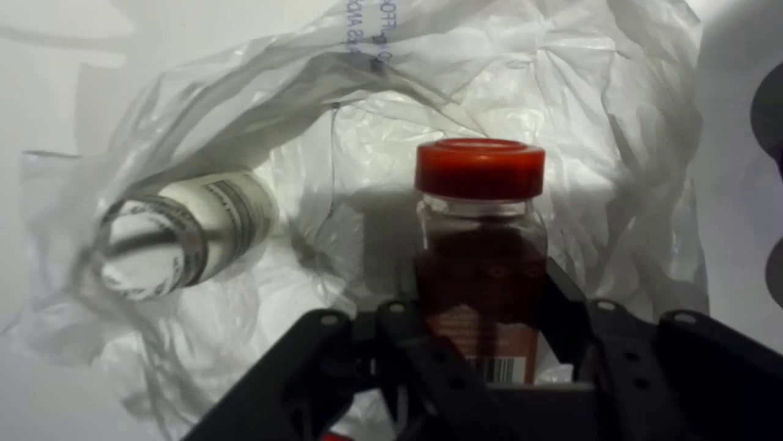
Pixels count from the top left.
<question>I need the length of the white cylindrical bottle at 222,211.
[A] 8.5 cm [B] 5.1 cm</question>
<answer>A</answer>
<question>Check whether the width of the white cylindrical bottle at 222,211 is under 1.7 cm.
[A] Yes [B] No</question>
<answer>B</answer>
<question>For the log: distance between the red lid at 479,174 and the white cylindrical bottle at 222,211?
[A] 5.9 cm [B] 11.4 cm</question>
<answer>B</answer>
<question>Which of the white cylindrical bottle at 222,211 or the red lid at 479,174 is the shorter distance from the camera?
[A] the white cylindrical bottle [B] the red lid</question>
<answer>B</answer>
